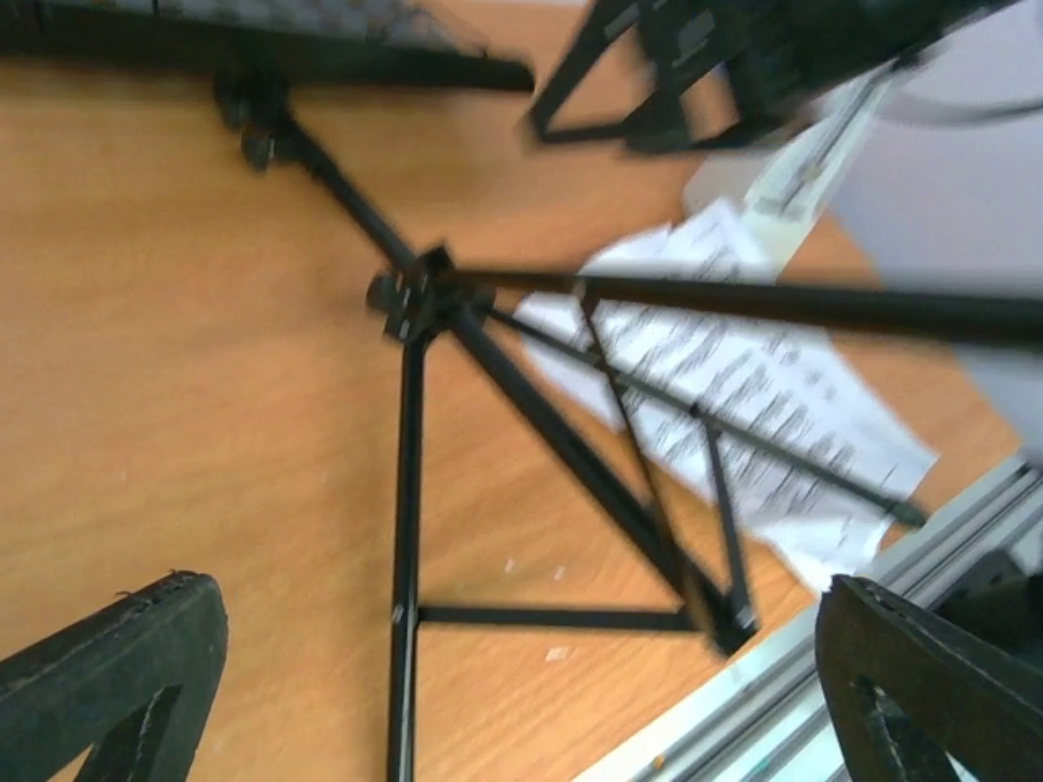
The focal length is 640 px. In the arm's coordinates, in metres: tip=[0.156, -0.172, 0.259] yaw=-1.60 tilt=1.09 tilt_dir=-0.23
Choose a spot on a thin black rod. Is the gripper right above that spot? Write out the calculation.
Thin black rod: at (900, 509)
Spot straight below the gripper: (318, 748)
Error right in the picture: about 0.327 m
Error up in the picture: about 0.141 m
Picture right, in the arm's axes = (cos(yaw), sin(yaw)) = (cos(-1.60), sin(-1.60)) = (-0.029, -1.000)
Picture up, in the arm's axes = (-sin(yaw), cos(yaw)) = (1.000, -0.029)
Move = error right * picture right + error up * picture up = 0.327 * (-0.029, -1.000) + 0.141 * (1.000, -0.029) = (0.132, -0.331) m
Target = tip + move = (0.156, -0.172) + (0.132, -0.331) = (0.288, -0.503) m
Distance to move = sqrt(0.132^2 + (-0.331)^2) = 0.356 m
Lined up (within 0.02 m)? 0.356 >= 0.02, so no
